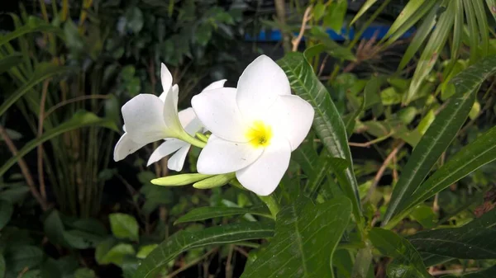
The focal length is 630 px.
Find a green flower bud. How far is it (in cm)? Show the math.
Location: (179, 180)
Opposite edges: (151, 182), (214, 176)
Size in the image = √((214 - 151)² + (182 - 176)²) = 63 px
True size ≈ 4.1 cm
Depth = focal length · true size / size in the image = 630 · 4.1 / 63 = 41.0 cm
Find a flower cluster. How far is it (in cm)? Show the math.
Location: (230, 124)
Opposite edges: (124, 128), (311, 124)
Size in the image = √((311 - 124)² + (128 - 124)²) = 187 px
True size ≈ 11.7 cm
Depth = focal length · true size / size in the image = 630 · 11.7 / 187 = 39.4 cm
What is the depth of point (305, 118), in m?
0.38
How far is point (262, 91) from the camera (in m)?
0.40
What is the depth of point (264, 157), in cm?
38.9
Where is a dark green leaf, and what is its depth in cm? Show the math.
Location: (324, 120)
Opposite edges: (293, 53), (360, 219)
Size in the image = √((360 - 293)² + (219 - 53)²) = 179 px
True size ≈ 13.4 cm
Depth = focal length · true size / size in the image = 630 · 13.4 / 179 = 47.2 cm
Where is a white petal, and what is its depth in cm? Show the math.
Location: (226, 156)
Opposite edges: (197, 161), (262, 151)
Size in the image = √((262 - 197)² + (161 - 151)²) = 66 px
True size ≈ 4.0 cm
Depth = focal length · true size / size in the image = 630 · 4.0 / 66 = 38.2 cm
